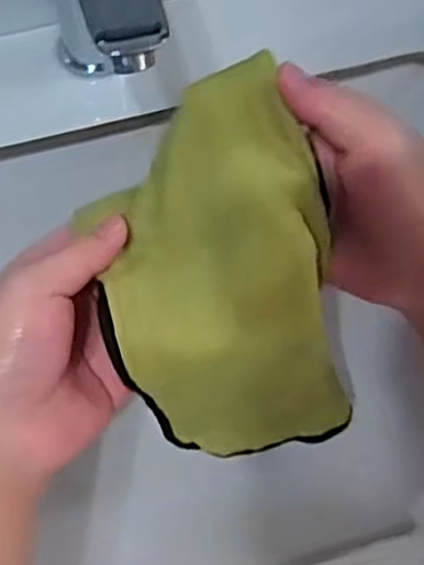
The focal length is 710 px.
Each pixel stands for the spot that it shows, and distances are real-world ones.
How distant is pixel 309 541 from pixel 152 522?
9.9 cm

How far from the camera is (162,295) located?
1.061 feet

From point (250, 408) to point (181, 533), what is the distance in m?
0.107

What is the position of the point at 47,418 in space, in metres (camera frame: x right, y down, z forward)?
(-0.075, 0.062, 0.313)

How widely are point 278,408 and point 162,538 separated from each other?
0.120m

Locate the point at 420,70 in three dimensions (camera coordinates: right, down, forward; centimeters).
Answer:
(13.8, -14.1, 50.1)

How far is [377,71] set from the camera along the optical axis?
513 millimetres

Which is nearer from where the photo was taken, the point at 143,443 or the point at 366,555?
the point at 366,555

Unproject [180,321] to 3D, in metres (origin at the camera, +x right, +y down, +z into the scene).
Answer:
(-0.014, 0.018, 0.320)

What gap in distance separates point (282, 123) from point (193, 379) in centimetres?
13.0

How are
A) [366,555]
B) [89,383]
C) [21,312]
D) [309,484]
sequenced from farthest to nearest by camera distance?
[309,484], [366,555], [89,383], [21,312]

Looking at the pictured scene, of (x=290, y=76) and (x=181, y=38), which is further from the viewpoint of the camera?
(x=181, y=38)

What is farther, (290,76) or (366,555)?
(366,555)

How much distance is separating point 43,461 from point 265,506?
19.3 centimetres

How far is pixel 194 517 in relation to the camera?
44.8 centimetres

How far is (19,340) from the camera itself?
1.002 feet

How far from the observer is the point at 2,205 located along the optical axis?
20.51 inches

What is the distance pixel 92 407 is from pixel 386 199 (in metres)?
0.168

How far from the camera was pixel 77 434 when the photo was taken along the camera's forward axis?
1.083 ft

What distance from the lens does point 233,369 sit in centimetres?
35.0

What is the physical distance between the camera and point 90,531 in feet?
1.437

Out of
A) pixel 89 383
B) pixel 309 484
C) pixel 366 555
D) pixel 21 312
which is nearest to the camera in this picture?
pixel 21 312

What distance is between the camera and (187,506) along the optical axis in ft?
1.491
